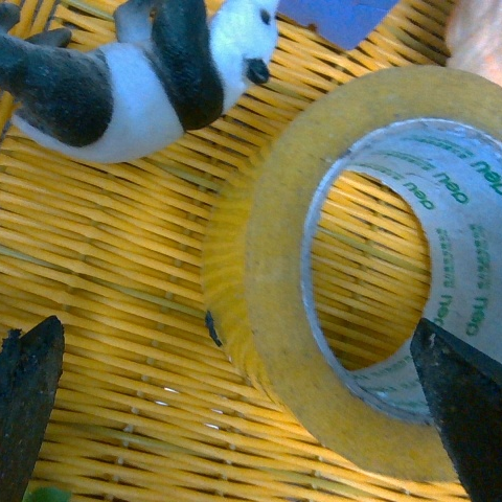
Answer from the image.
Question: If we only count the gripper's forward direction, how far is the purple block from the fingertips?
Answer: 89 mm

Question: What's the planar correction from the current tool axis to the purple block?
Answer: 42 mm right, 66 mm up

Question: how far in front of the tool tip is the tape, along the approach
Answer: 36 mm

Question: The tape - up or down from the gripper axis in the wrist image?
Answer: up

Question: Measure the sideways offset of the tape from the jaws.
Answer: 56 mm right

